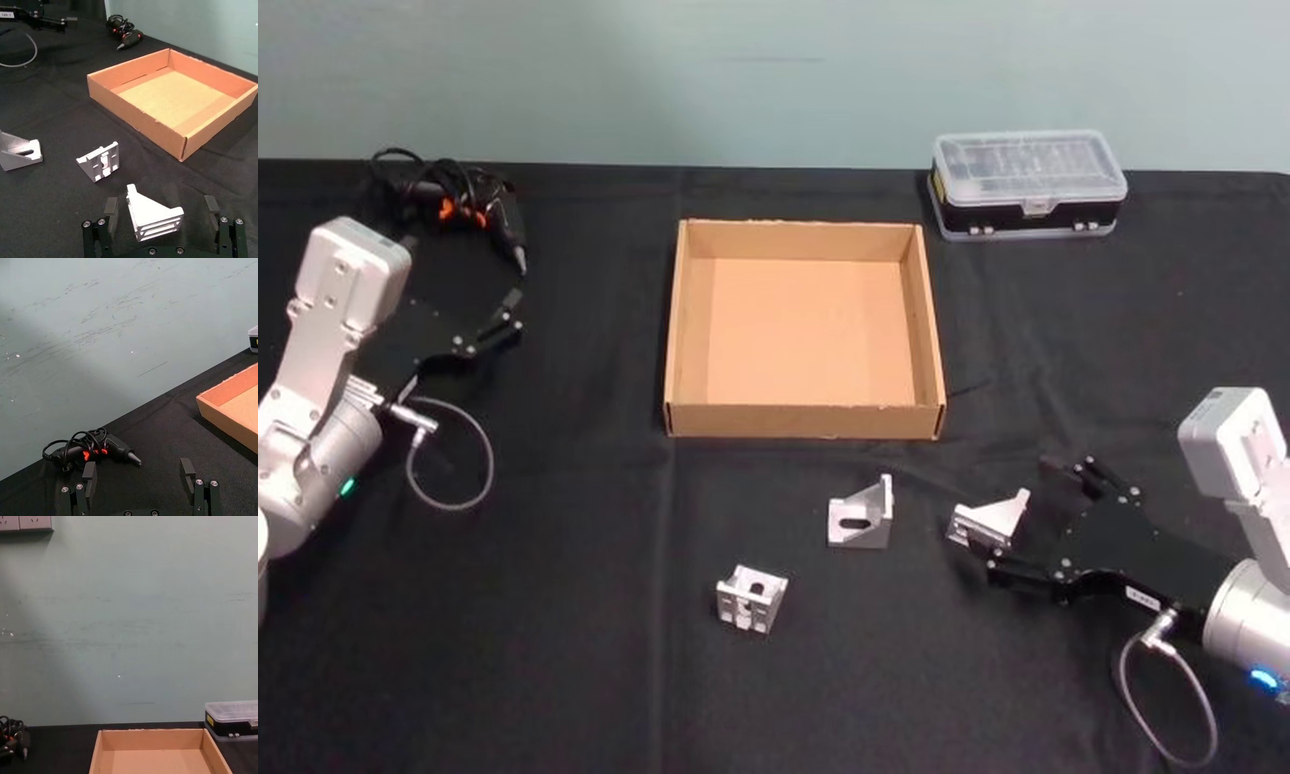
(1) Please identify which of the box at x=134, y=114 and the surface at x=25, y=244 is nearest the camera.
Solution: the surface at x=25, y=244
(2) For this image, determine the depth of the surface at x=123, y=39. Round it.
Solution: about 53 cm
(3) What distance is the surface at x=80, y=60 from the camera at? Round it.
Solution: about 48 cm
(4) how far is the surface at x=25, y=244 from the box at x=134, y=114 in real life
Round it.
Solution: about 18 cm
